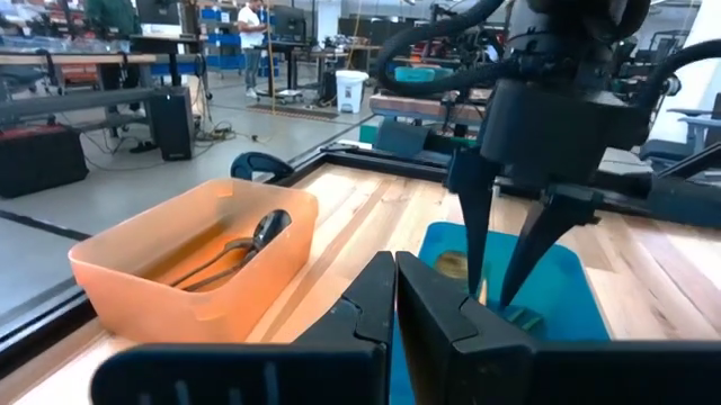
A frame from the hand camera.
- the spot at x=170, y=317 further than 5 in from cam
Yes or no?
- yes
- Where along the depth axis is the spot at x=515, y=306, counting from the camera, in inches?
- The camera is 13.4 in from the spot at x=515, y=306.
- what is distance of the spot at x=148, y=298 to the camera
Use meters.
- 0.242 m from the camera.
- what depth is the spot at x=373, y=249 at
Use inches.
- Estimated at 16.7 in.
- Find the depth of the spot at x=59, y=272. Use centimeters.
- Close to 172.1 cm.
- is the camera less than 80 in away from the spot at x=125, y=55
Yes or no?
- no
